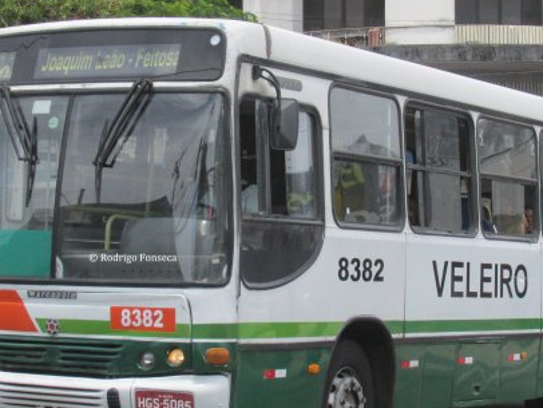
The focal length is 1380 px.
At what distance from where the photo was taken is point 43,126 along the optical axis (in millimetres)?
9590

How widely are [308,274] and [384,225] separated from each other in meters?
1.25

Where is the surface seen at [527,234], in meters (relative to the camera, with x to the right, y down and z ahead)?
(2.43, 0.29, 13.09)

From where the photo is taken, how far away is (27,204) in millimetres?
9491

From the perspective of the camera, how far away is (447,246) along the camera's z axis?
11.7m

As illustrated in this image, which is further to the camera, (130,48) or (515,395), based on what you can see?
(515,395)

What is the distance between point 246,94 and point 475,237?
11.7 ft

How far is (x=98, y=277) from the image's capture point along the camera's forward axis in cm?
921

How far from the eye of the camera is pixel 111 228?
362 inches

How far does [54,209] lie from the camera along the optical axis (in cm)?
936

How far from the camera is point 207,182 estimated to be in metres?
9.09

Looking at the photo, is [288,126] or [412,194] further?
[412,194]

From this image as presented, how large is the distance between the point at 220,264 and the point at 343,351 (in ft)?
5.54

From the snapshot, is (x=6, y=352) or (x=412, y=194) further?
(x=412, y=194)

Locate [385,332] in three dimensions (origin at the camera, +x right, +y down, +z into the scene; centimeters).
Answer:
(89, 100, 1071)

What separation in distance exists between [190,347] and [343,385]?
1693 mm

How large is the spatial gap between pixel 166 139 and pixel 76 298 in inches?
48.0

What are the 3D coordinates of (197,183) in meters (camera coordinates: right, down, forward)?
(-0.49, -0.13, 9.09)

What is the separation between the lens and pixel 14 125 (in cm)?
967

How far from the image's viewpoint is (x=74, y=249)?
30.5ft

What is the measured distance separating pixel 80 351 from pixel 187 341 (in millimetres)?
790
